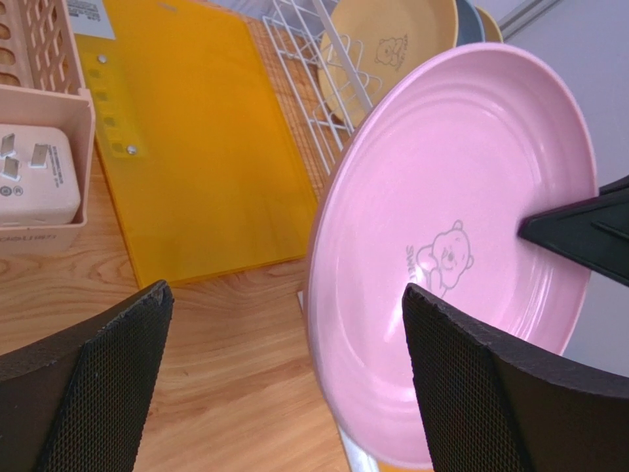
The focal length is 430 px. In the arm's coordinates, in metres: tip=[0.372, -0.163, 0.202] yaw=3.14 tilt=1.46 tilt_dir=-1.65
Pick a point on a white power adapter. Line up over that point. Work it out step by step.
White power adapter: pixel (18, 175)
Spot straight below the gripper: (115, 391)
Offset right in the image ≈ -0.095 m
Offset up in the image ≈ 0.090 m
Image right, in the arm's axes = (cos(yaw), sin(yaw)) = (cos(3.14), sin(3.14)) = (-1.000, 0.002)
Image up, in the arm's axes = (-sin(yaw), cos(yaw)) = (-0.002, -1.000)
Move = offset right × image right + offset up × image up = -0.095 × (-1.000, 0.002) + 0.090 × (-0.002, -1.000) = (0.095, -0.090) m
New position = tip + move = (0.372, -0.163) + (0.095, -0.090) = (0.467, -0.253) m
Length of the move = √(0.095² + (-0.090)²) = 0.131 m
Lined up already (within 0.02 m)? 0.131 ≥ 0.02, so no
